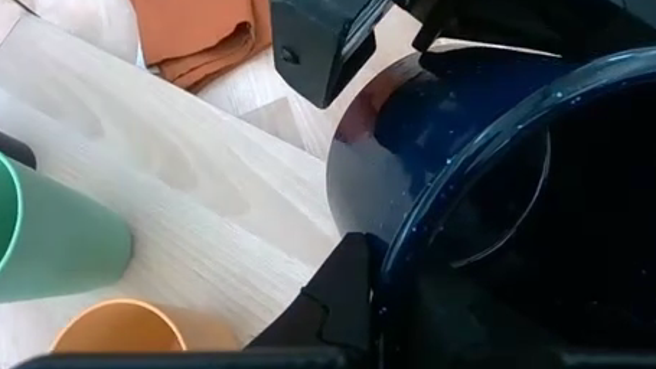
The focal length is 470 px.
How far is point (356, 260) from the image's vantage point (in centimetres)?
8.8

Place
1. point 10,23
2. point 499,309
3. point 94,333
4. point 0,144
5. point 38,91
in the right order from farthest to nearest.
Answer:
point 10,23, point 38,91, point 0,144, point 94,333, point 499,309

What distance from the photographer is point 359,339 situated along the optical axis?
61mm

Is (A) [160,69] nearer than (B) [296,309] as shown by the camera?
No

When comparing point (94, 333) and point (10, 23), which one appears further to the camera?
point (10, 23)

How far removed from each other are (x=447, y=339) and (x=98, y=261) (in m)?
0.30

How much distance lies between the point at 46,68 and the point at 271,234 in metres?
0.26

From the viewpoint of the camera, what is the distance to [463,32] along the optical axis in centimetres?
13.7

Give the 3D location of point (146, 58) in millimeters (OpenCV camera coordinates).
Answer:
(-168, -117, 431)

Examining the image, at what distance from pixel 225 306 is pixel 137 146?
0.15 m

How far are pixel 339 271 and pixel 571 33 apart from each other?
109 mm

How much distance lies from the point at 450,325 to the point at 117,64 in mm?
410

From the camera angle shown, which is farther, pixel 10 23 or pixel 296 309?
pixel 10 23

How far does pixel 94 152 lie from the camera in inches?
15.13

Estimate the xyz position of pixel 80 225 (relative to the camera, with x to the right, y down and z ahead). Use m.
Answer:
(-0.148, 0.025, 0.280)

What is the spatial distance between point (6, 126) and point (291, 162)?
0.26 metres

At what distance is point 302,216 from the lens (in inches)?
13.61

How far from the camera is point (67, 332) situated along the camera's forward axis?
0.762 ft

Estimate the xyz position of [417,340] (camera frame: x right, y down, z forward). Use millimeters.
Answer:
(15, 26, 76)

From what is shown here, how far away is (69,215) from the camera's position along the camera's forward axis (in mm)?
272

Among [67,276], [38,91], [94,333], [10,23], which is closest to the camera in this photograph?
[94,333]

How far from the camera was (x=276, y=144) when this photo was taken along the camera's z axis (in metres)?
0.36

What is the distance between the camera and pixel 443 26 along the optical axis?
0.13 meters
